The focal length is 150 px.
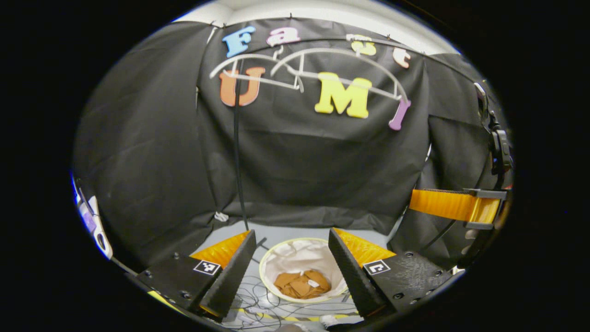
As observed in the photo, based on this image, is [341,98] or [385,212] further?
[385,212]

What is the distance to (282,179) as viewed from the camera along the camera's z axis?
3.266ft

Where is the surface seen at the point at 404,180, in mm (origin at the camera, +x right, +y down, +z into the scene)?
(776, 98, 886)

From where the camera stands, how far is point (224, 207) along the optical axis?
3.943 feet

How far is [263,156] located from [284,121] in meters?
0.277

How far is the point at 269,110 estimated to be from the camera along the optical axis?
2.594 ft

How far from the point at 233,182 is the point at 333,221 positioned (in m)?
0.889

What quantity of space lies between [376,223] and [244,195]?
112.7 centimetres

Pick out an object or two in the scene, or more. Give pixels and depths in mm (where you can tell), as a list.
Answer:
- floor (272,233): 1154 mm
- laundry hamper (276,258)
- thin dark pole (237,152)

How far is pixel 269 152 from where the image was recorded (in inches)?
36.01

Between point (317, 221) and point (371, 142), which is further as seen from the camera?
point (317, 221)

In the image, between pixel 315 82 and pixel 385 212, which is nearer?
pixel 315 82

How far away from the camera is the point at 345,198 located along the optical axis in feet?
3.549

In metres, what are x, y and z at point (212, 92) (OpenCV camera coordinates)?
(-0.561, -0.563, 0.731)

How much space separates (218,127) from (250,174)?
1.455 ft

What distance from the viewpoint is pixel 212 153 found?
97.1 centimetres

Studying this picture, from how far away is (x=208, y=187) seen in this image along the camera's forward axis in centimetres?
104.1

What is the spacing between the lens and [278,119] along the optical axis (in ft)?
2.664
